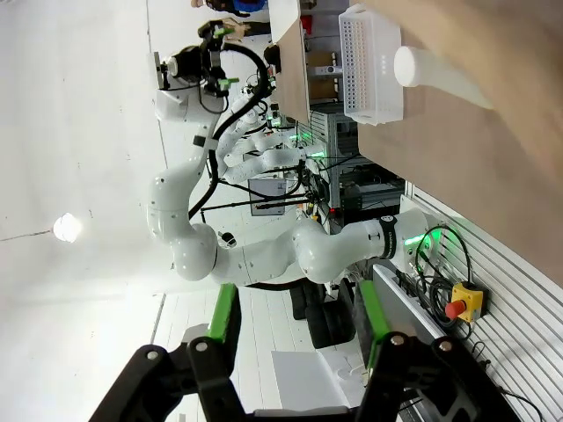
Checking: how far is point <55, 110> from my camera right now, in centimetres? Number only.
329.0
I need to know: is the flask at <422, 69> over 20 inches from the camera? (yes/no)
no
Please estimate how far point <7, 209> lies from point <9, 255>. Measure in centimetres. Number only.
69.3
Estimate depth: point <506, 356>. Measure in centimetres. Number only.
55.2
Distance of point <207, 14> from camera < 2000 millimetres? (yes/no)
no
